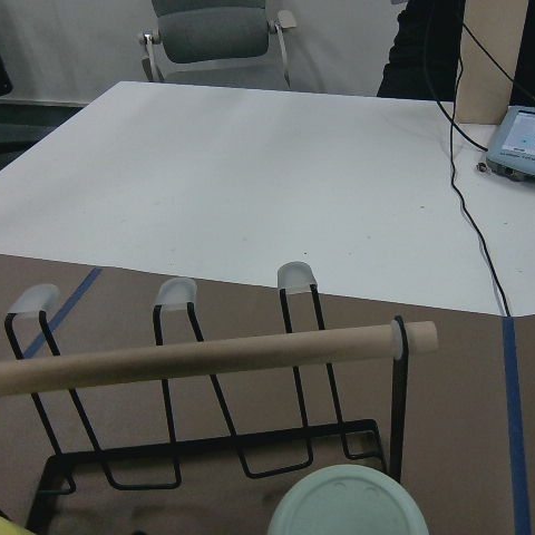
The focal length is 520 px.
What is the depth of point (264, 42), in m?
2.07
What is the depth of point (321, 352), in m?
0.21
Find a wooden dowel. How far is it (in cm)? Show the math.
Position in the image: (334, 346)
Opposite edges: (190, 343), (193, 375)
Span in pixels = √((193 − 190)² + (375 − 343)²) = 32 px
Physical span ≈ 1.3 cm
Distance from the camera = focal length × physical span / span in pixels = 520 × 1.3 / 32 = 21.1 cm
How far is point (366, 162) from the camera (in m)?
0.88
